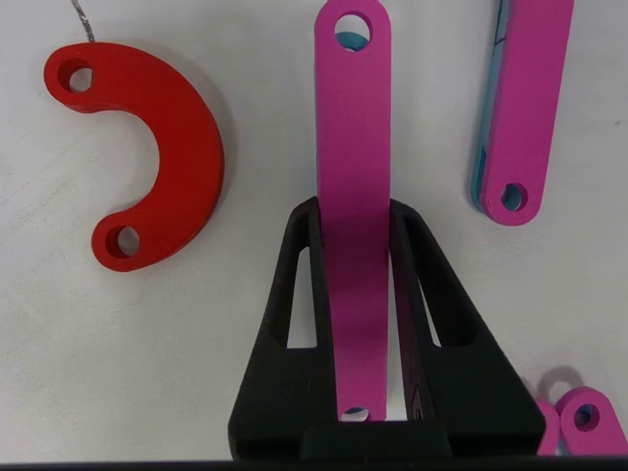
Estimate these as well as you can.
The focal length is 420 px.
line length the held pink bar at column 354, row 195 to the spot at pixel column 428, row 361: 53 millimetres
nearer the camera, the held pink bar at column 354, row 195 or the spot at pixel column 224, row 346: the held pink bar at column 354, row 195
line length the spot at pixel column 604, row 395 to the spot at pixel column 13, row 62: 218 millimetres
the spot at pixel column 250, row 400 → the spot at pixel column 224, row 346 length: 71 millimetres
